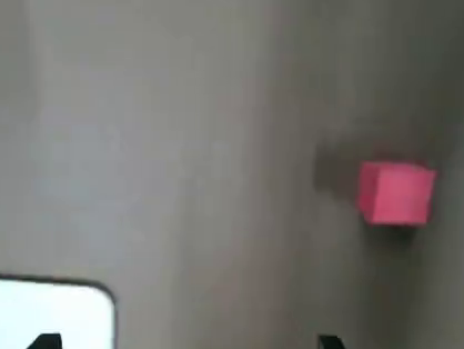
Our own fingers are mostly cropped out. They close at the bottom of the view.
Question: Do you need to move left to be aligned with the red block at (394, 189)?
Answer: Nope.

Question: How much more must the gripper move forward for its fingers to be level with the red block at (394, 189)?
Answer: 32.4 centimetres.

